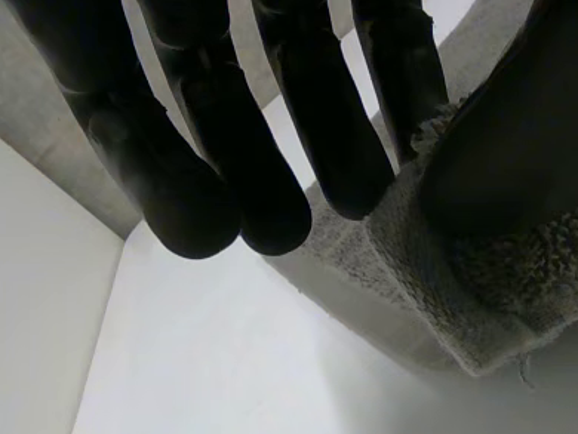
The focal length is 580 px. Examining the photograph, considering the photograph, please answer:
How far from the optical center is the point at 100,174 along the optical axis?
780 millimetres

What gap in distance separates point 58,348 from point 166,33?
1.482ft

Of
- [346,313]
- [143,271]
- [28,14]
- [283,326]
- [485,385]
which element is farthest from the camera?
[143,271]

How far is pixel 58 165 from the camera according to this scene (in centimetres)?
77.2

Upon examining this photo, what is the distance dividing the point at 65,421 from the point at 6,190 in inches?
11.65

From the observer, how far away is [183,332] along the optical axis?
41.9 centimetres

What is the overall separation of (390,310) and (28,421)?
1.029ft

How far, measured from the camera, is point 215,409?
30.8cm

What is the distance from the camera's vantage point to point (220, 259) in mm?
463

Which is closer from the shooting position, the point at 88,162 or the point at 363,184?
the point at 363,184

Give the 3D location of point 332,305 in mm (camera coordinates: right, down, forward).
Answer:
(21, 42, 274)

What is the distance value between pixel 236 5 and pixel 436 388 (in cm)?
62.0

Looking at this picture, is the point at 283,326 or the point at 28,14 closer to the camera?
the point at 28,14

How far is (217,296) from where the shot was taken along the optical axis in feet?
1.361

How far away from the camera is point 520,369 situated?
0.590ft

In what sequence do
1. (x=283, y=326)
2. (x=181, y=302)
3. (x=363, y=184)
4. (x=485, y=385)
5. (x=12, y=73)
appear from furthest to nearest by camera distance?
(x=12, y=73) > (x=181, y=302) > (x=283, y=326) > (x=485, y=385) > (x=363, y=184)

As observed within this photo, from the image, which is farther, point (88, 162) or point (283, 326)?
point (88, 162)

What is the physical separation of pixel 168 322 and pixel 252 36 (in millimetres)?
419

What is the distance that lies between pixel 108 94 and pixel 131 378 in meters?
0.354

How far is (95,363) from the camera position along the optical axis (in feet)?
1.710

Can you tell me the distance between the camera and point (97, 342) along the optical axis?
0.561 metres

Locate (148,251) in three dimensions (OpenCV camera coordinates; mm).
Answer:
(-149, 38, 650)

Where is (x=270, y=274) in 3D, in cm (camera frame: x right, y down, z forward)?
(-1.1, 3.7, 37.3)
